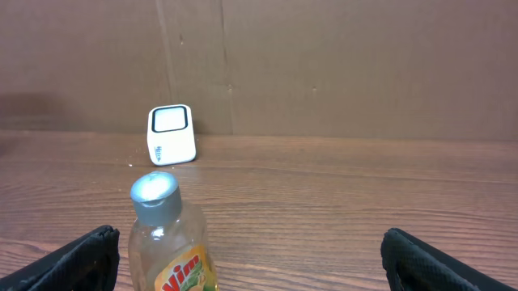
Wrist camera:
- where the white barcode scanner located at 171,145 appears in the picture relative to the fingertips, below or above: above
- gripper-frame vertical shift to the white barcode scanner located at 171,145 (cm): down: 14.3
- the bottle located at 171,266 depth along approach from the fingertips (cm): 5.5
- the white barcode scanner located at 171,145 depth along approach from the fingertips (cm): 39.1
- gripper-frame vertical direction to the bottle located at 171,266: down
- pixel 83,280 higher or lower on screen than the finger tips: lower
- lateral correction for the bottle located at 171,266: left
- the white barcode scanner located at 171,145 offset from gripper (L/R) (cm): left: 16.8
